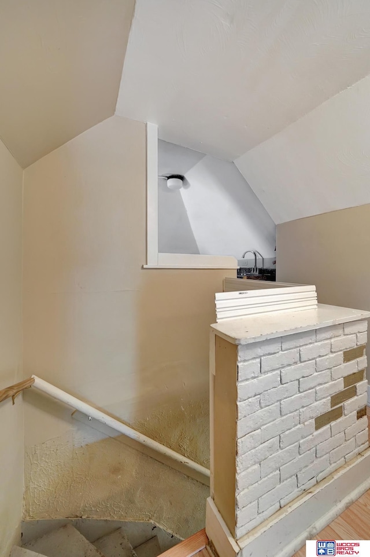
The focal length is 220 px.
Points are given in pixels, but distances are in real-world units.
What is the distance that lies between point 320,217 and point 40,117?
1.90m

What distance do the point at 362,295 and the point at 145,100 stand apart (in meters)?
1.87

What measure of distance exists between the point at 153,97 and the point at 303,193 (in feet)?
4.12

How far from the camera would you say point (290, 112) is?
1367 millimetres

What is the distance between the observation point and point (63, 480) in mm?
1418

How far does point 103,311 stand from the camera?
147 centimetres

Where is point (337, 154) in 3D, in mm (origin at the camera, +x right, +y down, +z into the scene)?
(941, -763, 1371)

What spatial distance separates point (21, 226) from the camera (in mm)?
1285

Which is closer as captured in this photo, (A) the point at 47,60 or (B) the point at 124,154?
(A) the point at 47,60

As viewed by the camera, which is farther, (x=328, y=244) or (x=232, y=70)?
(x=328, y=244)

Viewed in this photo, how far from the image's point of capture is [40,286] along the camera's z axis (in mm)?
1338

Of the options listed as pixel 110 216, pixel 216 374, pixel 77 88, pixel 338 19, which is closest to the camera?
pixel 216 374

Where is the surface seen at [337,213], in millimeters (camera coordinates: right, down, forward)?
(1103, -471, 1612)

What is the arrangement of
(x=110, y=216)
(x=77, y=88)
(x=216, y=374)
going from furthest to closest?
(x=110, y=216) → (x=77, y=88) → (x=216, y=374)

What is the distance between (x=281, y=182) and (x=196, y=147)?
0.76 m

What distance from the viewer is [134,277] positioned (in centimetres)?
154

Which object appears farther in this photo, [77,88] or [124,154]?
[124,154]

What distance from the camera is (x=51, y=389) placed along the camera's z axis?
1309mm

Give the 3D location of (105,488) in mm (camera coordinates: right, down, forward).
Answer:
(-535, 1410, 1499)

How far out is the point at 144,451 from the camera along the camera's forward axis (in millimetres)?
1587

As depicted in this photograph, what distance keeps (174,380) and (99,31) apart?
1968mm

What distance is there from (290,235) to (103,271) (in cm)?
163

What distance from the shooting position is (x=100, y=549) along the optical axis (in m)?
1.43
